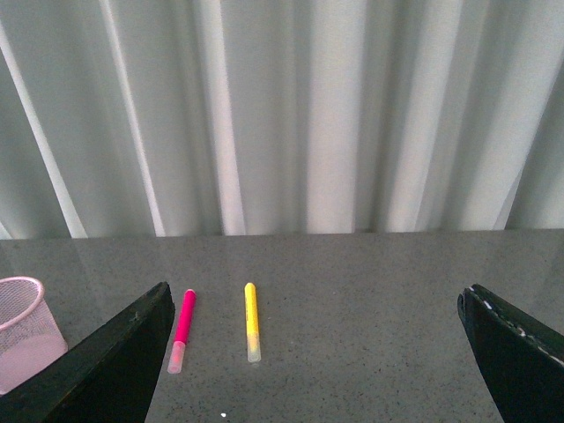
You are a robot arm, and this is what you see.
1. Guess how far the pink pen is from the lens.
437 mm
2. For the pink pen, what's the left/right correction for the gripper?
left: 135 mm
